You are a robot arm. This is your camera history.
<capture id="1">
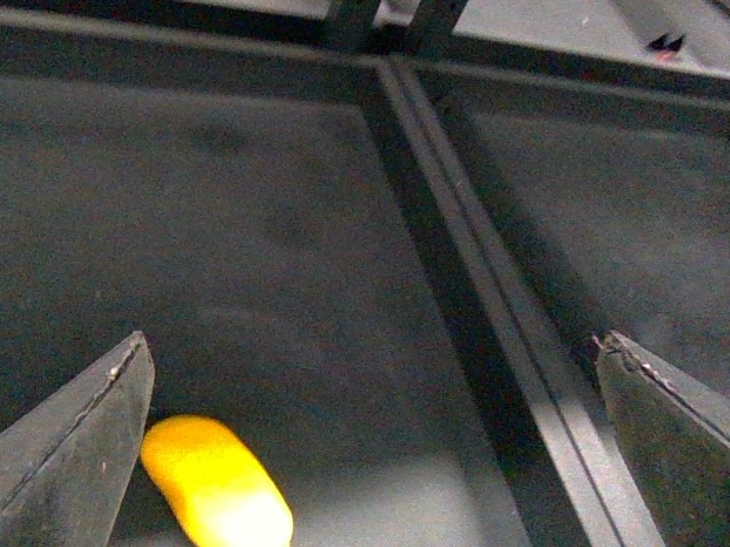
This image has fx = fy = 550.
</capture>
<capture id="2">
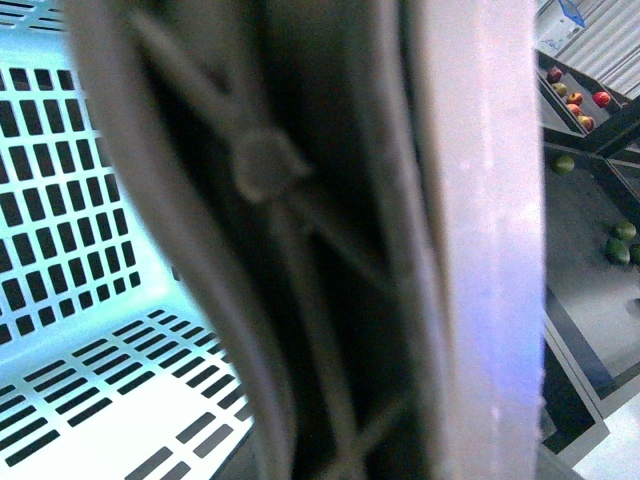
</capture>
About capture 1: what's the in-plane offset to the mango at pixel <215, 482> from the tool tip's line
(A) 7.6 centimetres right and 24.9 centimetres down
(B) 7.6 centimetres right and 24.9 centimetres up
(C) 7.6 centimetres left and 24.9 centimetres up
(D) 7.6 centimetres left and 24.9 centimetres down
(D) 7.6 centimetres left and 24.9 centimetres down
